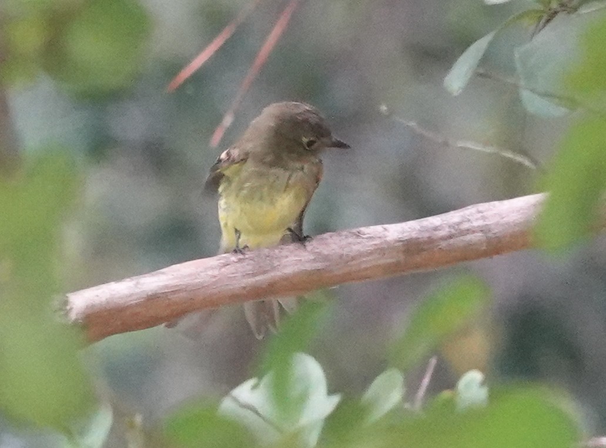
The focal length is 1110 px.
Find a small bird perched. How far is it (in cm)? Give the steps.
Location: (270, 189)
Endpoints: (255, 334), (288, 101)
Size in the image = sqrt((288 - 255)^2 + (334 - 101)^2) = 235 px
Actual size ≈ 12.2 cm
Distance = focal length * actual size / size in the image = 1110 * 12.2 / 235 = 57.6 cm
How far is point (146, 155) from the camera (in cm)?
58.2
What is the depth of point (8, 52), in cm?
22.1
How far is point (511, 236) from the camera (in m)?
0.41
